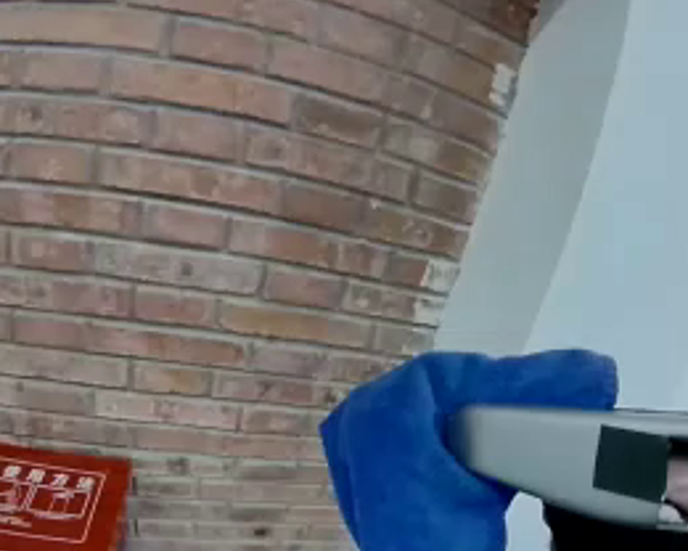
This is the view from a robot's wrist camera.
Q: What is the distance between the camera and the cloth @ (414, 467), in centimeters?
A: 13.5 centimetres.
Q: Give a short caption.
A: Blue cloth held up near a brick wall
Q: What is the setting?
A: It is a spot beside a reddish-brown brick wall, with a smooth pale surface to the right.
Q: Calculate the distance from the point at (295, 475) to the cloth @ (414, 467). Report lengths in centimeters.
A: 63.9 centimetres.
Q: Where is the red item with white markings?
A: It is in front of the brick wall, at the lower left of the view.
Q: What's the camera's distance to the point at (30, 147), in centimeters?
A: 44.3 centimetres.
